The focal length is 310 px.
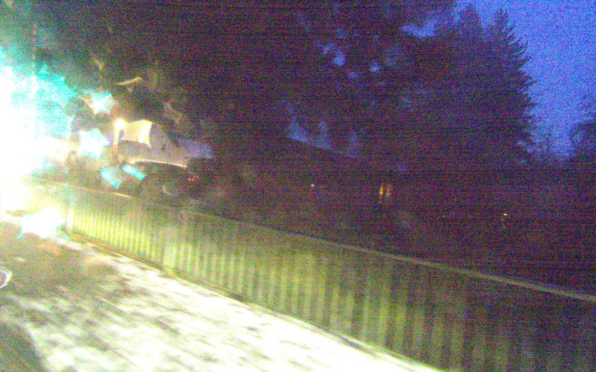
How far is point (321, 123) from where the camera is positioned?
22.7 feet

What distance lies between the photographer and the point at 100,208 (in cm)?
549

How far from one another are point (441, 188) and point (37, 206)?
10.5 metres

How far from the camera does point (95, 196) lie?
19.7ft

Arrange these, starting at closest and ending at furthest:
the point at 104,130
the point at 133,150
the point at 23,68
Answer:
1. the point at 104,130
2. the point at 23,68
3. the point at 133,150

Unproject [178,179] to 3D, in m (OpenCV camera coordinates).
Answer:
(-4.14, -0.50, 10.48)

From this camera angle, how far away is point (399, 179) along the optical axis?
13.9 metres

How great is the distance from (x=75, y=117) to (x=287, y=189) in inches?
196

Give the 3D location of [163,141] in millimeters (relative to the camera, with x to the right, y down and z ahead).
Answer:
(-20073, -7587, 45311)

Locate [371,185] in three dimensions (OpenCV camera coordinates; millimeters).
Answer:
(2376, -270, 10060)

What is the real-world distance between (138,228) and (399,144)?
6.58 meters

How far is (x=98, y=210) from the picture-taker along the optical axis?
586cm

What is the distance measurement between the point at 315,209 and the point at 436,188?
3250mm

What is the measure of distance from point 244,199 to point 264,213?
106 inches

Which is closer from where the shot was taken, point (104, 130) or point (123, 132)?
point (123, 132)

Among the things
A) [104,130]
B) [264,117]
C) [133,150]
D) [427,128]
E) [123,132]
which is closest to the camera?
[427,128]

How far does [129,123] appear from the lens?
240 inches

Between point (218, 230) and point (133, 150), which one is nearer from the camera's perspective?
point (218, 230)

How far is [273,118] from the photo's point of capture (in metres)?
9.54

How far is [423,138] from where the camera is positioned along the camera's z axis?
637cm

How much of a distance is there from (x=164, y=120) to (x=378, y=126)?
9.17 metres

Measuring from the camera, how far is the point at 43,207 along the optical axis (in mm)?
6639

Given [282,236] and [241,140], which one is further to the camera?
[241,140]
